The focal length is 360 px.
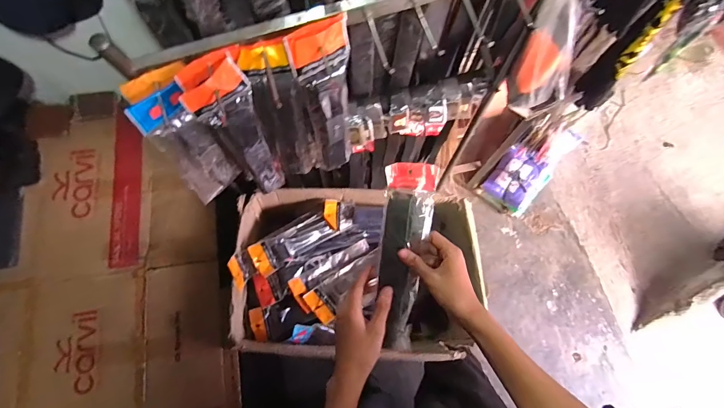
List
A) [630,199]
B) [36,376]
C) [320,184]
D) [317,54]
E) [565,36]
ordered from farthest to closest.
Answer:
[630,199] → [320,184] → [36,376] → [565,36] → [317,54]

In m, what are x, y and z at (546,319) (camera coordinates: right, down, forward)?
(0.757, 0.475, 1.480)

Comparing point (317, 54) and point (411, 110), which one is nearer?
point (317, 54)

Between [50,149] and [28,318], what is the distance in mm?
421

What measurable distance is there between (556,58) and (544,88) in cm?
6.4

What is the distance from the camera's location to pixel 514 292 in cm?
150.6

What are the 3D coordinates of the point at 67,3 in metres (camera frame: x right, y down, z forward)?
(-0.597, -0.406, 0.731)

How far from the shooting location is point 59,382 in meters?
0.77

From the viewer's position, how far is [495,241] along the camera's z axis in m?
1.60

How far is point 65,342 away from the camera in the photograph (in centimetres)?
78.6

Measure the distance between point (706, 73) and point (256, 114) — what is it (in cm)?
259.4

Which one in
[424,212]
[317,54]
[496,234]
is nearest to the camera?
[317,54]

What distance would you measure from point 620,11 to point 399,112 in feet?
1.47

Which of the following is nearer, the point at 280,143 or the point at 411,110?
the point at 280,143

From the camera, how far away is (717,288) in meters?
1.51

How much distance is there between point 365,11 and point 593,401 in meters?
1.64

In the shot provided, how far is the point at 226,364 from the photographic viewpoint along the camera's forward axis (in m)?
0.81

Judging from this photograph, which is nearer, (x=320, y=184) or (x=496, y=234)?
(x=320, y=184)

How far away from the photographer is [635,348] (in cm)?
143.7

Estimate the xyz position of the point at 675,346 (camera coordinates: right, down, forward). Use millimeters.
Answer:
(1285, 582, 1478)

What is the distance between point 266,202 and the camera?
0.90 metres

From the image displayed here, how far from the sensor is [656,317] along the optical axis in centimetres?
148.5

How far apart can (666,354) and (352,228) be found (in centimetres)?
149.0
